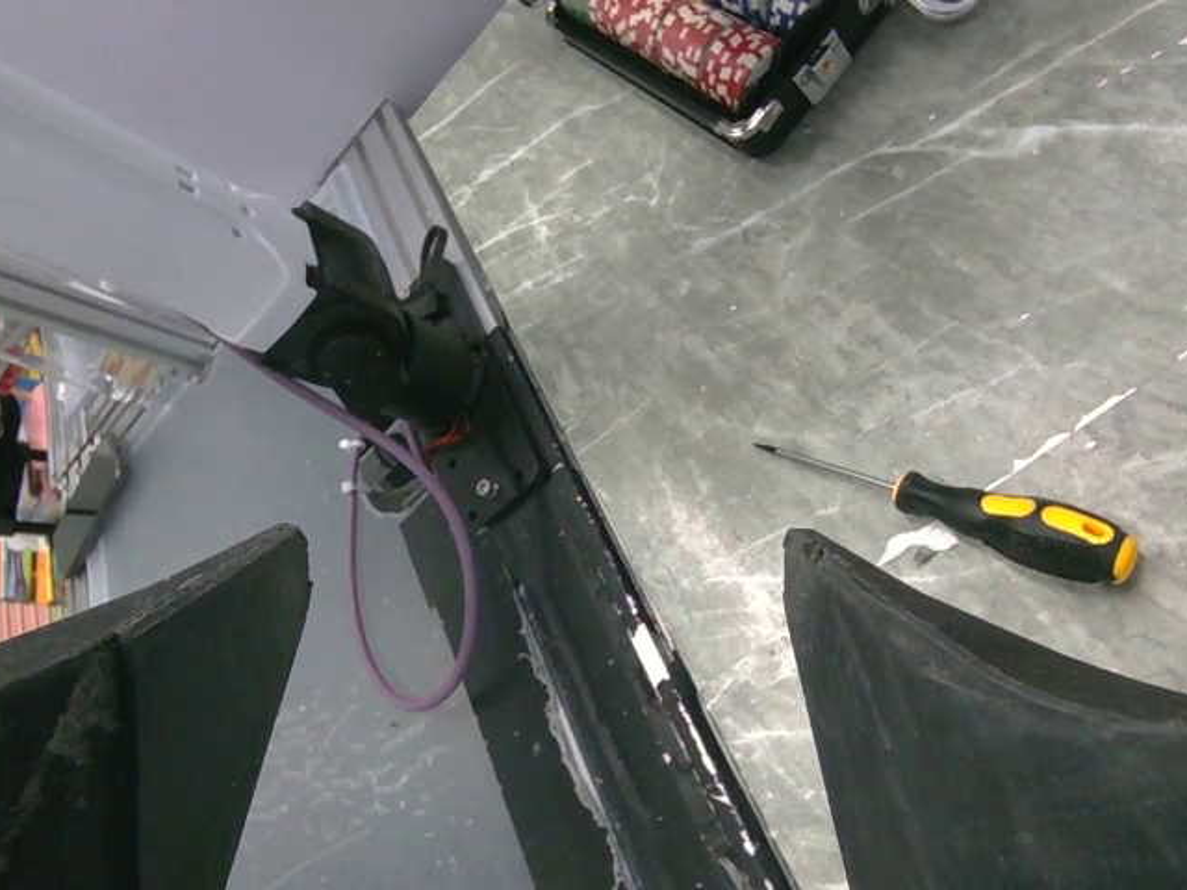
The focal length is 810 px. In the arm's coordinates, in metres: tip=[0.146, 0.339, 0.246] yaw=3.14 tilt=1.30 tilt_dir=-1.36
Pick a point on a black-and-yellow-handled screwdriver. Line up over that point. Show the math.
Black-and-yellow-handled screwdriver: pixel (1058, 538)
Spot straight below the gripper: (918, 649)
Gap right in the image: about 0.059 m
Gap up in the image: about 0.031 m
Image right, in the arm's axes = (cos(yaw), sin(yaw)) = (cos(3.14), sin(3.14)) = (-1.000, 0.002)
Image up, in the arm's axes = (-sin(yaw), cos(yaw)) = (-0.002, -1.000)
Move = gap right * image right + gap up * image up = 0.059 * (-1.000, 0.002) + 0.031 * (-0.002, -1.000) = (-0.059, -0.031) m
Goal = tip + move = (0.146, 0.339) + (-0.059, -0.031) = (0.087, 0.308) m
Length of the move = sqrt((-0.059)^2 + (-0.031)^2) = 0.067 m
Already lined up (within 0.02 m)? 0.067 >= 0.02, so no
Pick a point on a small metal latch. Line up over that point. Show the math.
Small metal latch: pixel (816, 75)
Spot straight below the gripper: (918, 649)
Gap right in the image: about 0.002 m
Gap up in the image: about 0.268 m
Image right, in the arm's axes = (cos(yaw), sin(yaw)) = (cos(3.14), sin(3.14)) = (-1.000, 0.002)
Image up, in the arm's axes = (-sin(yaw), cos(yaw)) = (-0.002, -1.000)
Move = gap right * image right + gap up * image up = 0.002 * (-1.000, 0.002) + 0.268 * (-0.002, -1.000) = (-0.003, -0.268) m
Goal = tip + move = (0.146, 0.339) + (-0.003, -0.268) = (0.143, 0.071) m
Length of the move = sqrt((-0.003)^2 + (-0.268)^2) = 0.268 m
Already lined up (within 0.02 m)? 0.268 >= 0.02, so no
